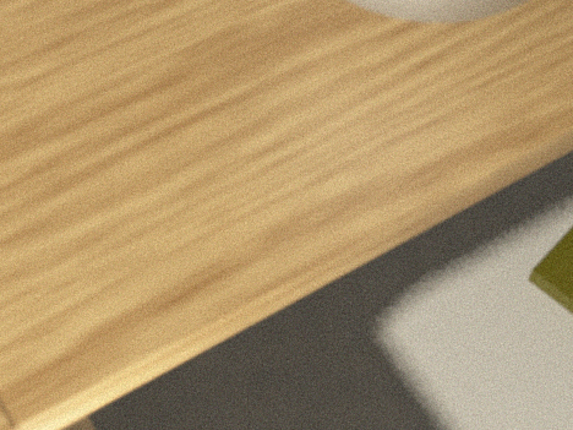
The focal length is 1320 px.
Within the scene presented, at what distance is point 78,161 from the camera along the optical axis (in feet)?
0.789

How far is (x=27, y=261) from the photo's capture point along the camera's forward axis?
23.0 centimetres

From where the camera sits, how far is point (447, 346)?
14.72 inches

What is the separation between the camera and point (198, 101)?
0.248 meters

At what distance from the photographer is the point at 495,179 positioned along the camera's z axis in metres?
0.246

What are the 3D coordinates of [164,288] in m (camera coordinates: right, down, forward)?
(-0.021, 0.013, 0.228)

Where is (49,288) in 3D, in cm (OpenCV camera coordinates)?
(-4.0, 1.3, 22.8)

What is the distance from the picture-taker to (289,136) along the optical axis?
245 millimetres

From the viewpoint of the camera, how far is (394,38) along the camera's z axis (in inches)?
10.11

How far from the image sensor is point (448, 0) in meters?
0.253

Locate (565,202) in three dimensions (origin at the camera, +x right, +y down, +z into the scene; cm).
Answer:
(8.5, -0.4, 39.9)

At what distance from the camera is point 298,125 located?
0.807ft

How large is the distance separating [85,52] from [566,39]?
3.67 inches
